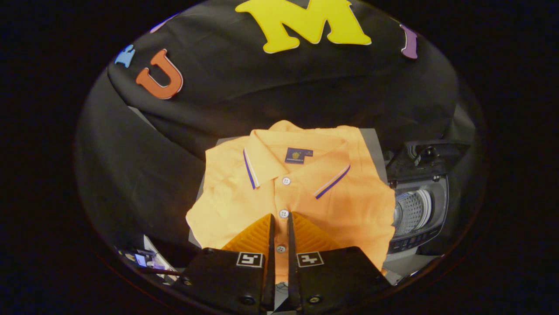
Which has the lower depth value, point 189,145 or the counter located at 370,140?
The counter located at 370,140
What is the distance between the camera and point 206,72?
352 millimeters
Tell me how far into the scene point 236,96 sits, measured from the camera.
480 millimeters
